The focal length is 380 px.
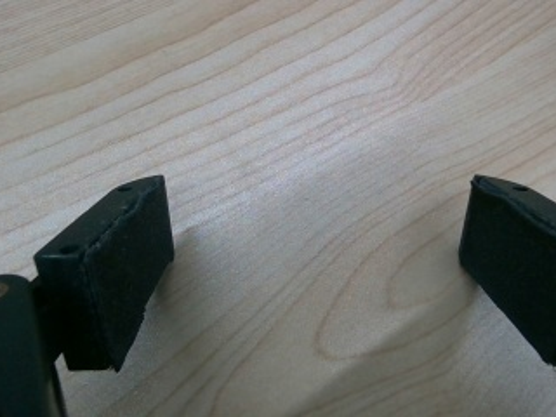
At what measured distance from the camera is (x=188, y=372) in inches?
3.58

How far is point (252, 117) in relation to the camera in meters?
0.120

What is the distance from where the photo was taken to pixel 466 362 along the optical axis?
0.295 feet

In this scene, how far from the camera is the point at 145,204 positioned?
80mm

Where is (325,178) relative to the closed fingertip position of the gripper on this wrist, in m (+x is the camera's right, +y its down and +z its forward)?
(0.005, -0.004, 0.003)

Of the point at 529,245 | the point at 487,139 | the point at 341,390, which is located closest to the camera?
the point at 529,245

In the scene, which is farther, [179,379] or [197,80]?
[197,80]

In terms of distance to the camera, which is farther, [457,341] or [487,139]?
[487,139]

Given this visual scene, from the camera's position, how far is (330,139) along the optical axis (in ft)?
0.380

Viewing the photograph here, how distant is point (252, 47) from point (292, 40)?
0.014 m

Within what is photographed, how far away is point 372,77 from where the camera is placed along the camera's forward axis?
0.412ft

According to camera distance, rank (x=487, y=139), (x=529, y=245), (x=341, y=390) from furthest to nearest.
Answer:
(x=487, y=139) > (x=341, y=390) > (x=529, y=245)

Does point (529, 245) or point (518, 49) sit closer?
point (529, 245)

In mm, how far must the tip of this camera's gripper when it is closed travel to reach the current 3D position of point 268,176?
13

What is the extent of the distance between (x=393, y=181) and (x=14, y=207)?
108mm

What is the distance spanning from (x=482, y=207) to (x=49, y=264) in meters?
0.084

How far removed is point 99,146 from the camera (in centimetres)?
11.6

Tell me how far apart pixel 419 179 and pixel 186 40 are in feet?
0.304

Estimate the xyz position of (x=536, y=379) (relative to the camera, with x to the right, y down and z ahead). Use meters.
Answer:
(0.062, 0.041, 0.088)

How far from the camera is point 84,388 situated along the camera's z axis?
90mm

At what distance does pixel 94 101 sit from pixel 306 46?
7.3cm

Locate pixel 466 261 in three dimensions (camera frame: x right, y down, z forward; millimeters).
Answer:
(49, 14, 96)

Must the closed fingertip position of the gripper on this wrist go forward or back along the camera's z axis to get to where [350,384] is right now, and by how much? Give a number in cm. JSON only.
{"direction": "back", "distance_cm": 1.9}

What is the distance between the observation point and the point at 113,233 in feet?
0.228

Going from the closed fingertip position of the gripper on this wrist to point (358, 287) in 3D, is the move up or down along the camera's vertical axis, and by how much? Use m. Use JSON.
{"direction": "down", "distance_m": 0.025}

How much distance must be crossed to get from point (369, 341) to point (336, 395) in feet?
0.049

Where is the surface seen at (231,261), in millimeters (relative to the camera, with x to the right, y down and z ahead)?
(-12, 14, 101)
